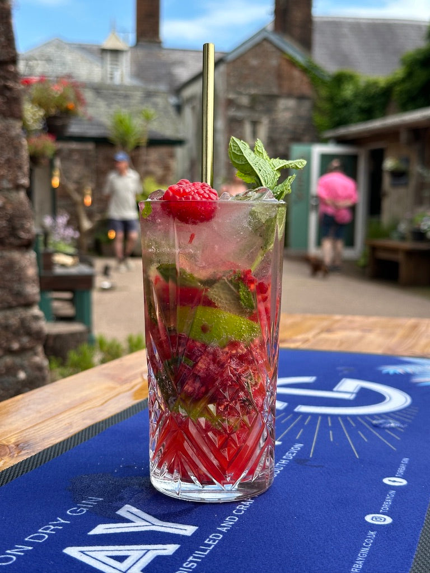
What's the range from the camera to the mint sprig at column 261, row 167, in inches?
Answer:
Roughly 20.9 inches from the viewpoint.
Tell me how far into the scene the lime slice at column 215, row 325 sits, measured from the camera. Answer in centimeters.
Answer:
It's about 49.8 centimeters away.
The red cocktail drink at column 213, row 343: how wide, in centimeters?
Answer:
Probably around 6.6 centimeters.
